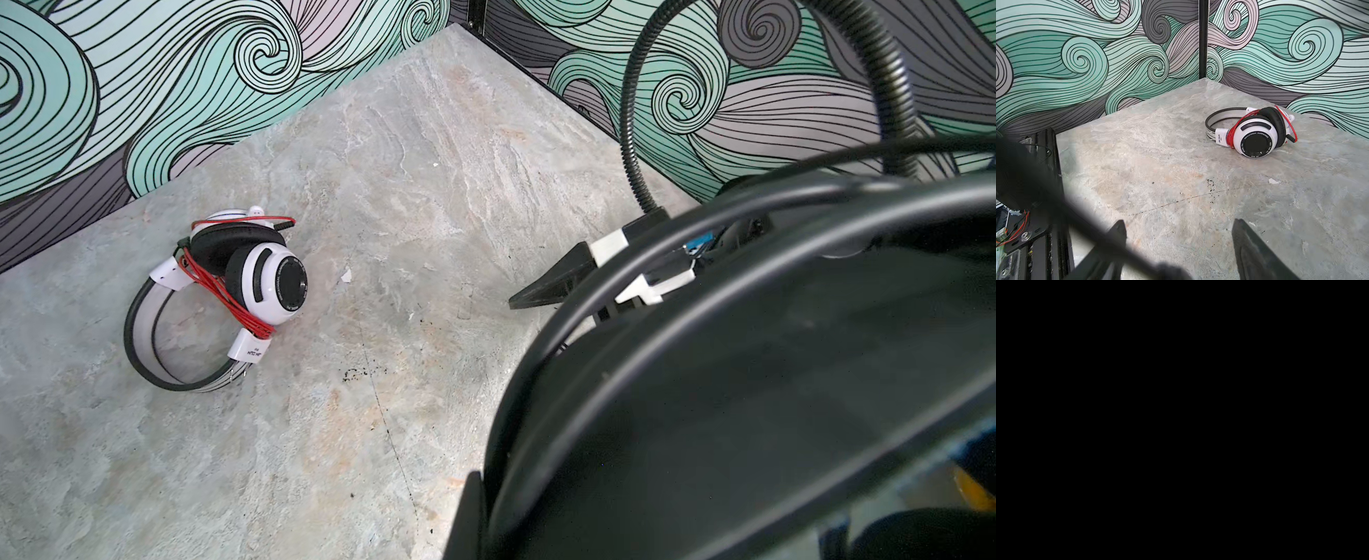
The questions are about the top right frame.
Input: If the gripper moves 5.9 inches in the direction it points, is it still short of the white headset seen at (x=1256, y=135), or not? Answer in JSON.
Output: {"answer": true}
Input: Say whether the white headset seen at (x=1256, y=135) is left of the gripper. Answer in JSON.
Output: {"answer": false}
